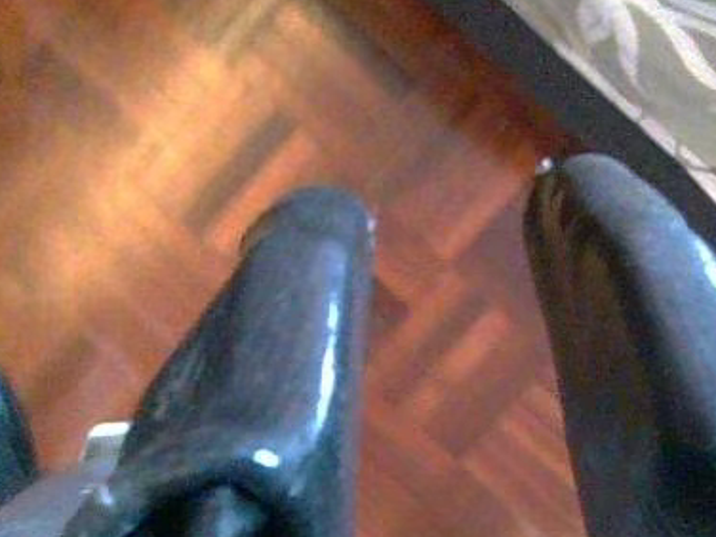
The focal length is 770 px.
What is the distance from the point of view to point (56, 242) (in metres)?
0.676

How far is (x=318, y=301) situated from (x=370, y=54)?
622 mm

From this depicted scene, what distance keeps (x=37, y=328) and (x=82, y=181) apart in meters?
0.132

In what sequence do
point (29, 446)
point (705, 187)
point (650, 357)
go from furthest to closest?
point (29, 446), point (705, 187), point (650, 357)

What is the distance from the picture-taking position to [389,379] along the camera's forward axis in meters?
0.698

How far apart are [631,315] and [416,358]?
0.636 metres

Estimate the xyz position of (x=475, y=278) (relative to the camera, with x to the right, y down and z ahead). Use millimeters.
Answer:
(106, 10, 681)

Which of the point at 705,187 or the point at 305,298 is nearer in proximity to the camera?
the point at 305,298

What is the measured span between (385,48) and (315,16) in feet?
0.211

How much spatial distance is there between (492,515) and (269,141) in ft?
1.318

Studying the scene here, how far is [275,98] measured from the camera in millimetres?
669

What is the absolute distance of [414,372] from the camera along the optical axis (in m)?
0.695

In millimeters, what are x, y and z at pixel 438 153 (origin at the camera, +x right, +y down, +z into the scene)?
(71, -100, 669)

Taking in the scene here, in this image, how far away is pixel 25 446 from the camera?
25.60 inches

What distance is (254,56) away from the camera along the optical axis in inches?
26.20

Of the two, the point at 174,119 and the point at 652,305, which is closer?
the point at 652,305

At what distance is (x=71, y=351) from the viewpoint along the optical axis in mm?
682

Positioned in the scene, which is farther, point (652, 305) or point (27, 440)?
point (27, 440)

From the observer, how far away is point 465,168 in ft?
2.195

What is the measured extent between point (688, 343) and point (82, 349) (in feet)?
2.228

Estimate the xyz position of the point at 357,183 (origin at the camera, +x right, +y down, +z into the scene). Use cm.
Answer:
(0.0, -7.3, 67.4)

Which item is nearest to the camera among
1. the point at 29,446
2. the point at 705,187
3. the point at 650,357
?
the point at 650,357

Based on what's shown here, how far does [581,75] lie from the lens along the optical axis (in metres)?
0.479
